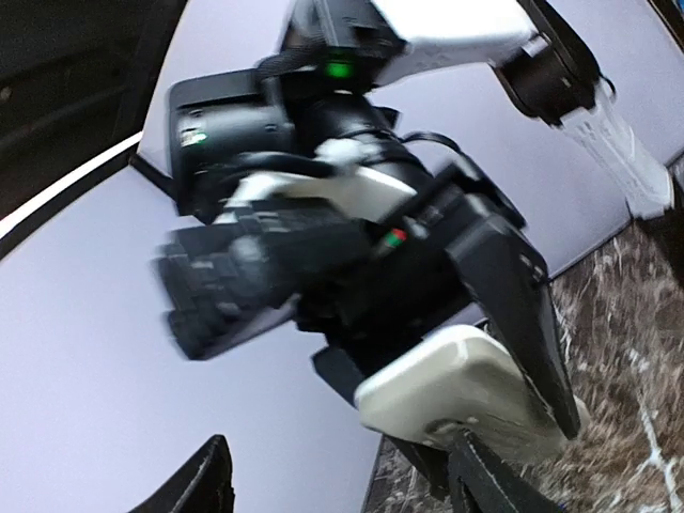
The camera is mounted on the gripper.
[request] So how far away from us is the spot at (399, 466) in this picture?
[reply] 68.5 centimeters
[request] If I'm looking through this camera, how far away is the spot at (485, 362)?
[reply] 9.2 centimeters
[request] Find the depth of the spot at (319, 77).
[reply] 18.3 centimeters
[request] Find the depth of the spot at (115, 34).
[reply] 208.6 centimeters
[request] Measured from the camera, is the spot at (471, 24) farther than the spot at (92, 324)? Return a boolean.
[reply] False
